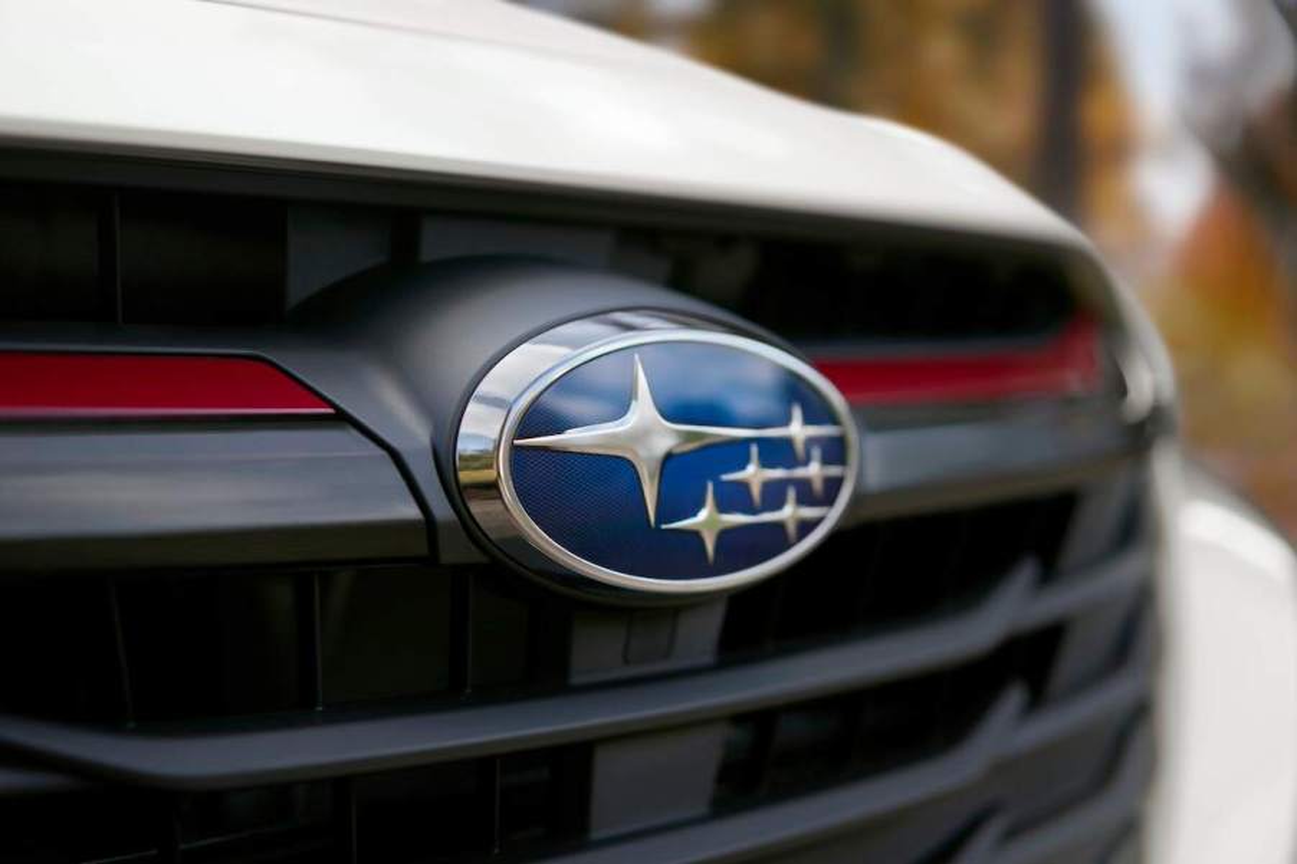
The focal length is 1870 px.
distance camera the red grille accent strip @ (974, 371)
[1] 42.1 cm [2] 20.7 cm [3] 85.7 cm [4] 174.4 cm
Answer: [3] 85.7 cm
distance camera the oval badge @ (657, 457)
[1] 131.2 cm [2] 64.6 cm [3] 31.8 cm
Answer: [2] 64.6 cm
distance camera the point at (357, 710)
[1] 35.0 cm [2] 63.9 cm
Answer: [2] 63.9 cm
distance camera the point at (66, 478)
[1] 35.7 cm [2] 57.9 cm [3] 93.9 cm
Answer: [2] 57.9 cm
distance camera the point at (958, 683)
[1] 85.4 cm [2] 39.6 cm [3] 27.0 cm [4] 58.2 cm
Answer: [1] 85.4 cm
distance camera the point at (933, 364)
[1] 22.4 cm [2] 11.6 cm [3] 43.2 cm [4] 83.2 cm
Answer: [4] 83.2 cm
